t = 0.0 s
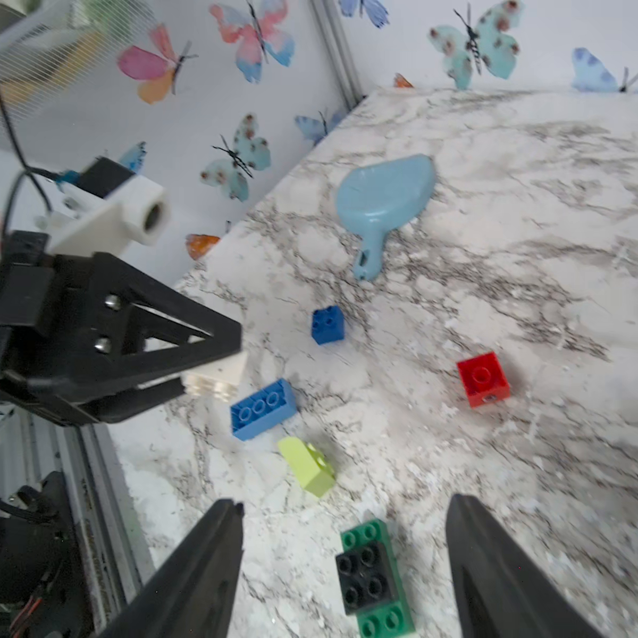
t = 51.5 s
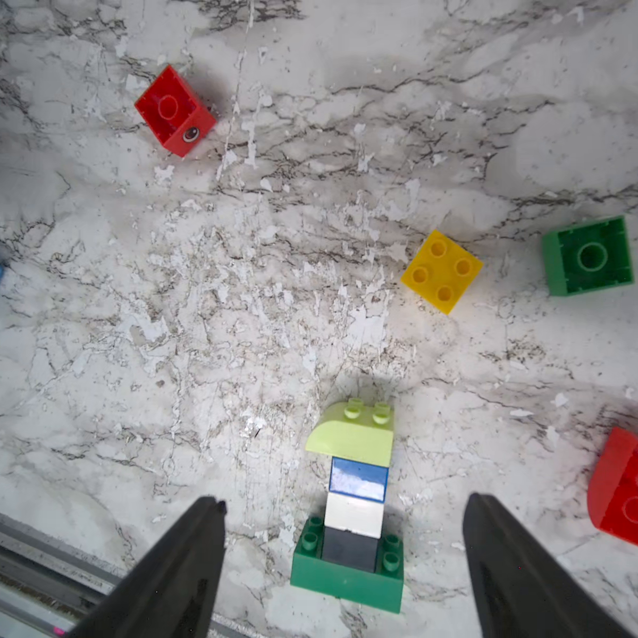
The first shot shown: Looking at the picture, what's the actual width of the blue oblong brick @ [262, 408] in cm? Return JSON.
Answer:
{"result_cm": 4.0}
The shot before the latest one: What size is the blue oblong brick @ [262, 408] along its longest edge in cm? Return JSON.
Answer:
{"result_cm": 7.2}
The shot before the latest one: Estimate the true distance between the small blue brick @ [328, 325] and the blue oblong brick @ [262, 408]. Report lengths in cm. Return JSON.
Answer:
{"result_cm": 10.4}
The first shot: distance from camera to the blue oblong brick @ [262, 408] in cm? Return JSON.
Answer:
{"result_cm": 35.3}
